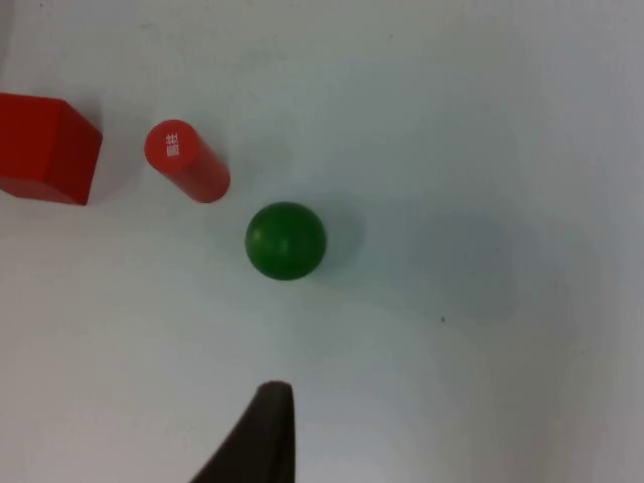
| depth of the green ball located at (286, 239) | 31.9 centimetres |
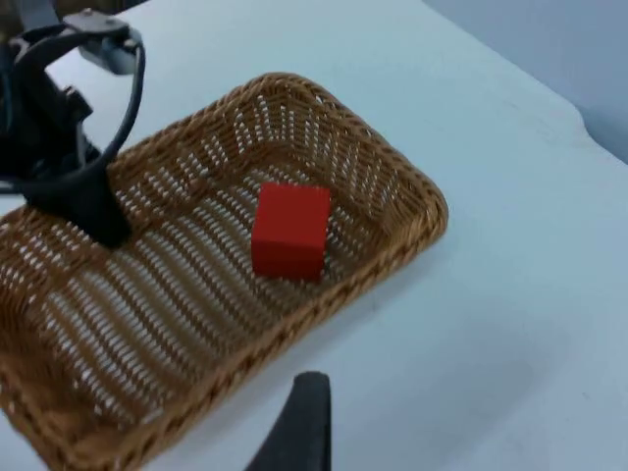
| depth of the cube located at (288, 231) | 49.7 centimetres |
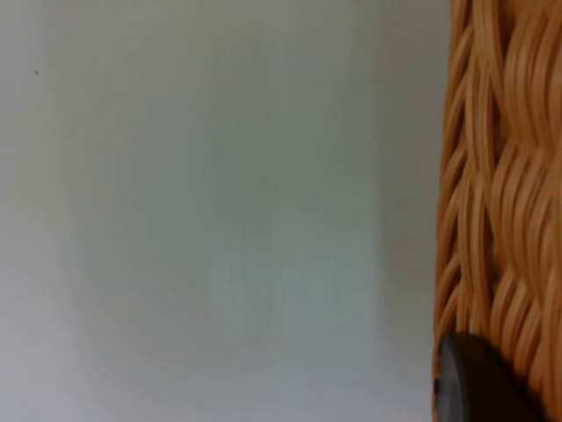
| depth of the spot at pixel (371, 320) | 27.7 centimetres |
